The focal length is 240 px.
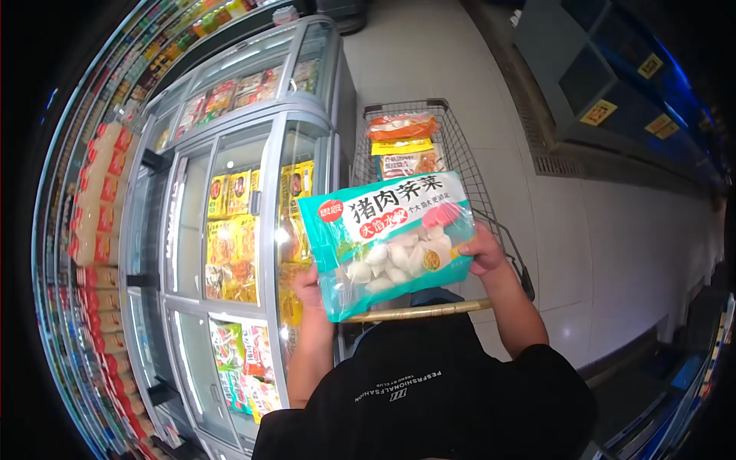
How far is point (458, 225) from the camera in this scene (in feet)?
1.210

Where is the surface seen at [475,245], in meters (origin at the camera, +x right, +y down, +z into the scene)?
(0.141, 0.012, 0.349)

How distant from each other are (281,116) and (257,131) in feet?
0.411

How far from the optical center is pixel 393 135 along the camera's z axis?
0.851 meters

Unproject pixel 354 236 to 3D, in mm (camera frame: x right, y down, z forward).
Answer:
(-46, -3, 355)

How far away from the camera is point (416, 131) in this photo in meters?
0.811

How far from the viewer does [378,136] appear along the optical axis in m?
0.849

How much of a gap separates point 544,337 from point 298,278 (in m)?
0.466

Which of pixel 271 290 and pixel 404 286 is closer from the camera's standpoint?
pixel 404 286

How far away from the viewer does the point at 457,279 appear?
1.267 feet

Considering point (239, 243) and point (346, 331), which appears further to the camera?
point (346, 331)

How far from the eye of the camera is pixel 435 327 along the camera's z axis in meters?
0.547

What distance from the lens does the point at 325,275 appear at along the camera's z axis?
1.185ft

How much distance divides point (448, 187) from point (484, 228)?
94 millimetres

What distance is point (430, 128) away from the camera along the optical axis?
79.7 centimetres

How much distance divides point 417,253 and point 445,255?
4.5 centimetres

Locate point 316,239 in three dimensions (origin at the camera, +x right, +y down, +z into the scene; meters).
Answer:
(-0.115, 0.002, 0.380)

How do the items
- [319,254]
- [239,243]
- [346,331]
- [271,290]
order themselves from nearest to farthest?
1. [319,254]
2. [271,290]
3. [239,243]
4. [346,331]

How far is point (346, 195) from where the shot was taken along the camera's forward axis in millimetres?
382

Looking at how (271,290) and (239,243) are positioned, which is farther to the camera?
(239,243)

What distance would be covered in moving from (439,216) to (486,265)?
0.403 feet

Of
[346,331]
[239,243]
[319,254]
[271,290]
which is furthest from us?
[346,331]

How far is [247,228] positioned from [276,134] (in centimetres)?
46.6
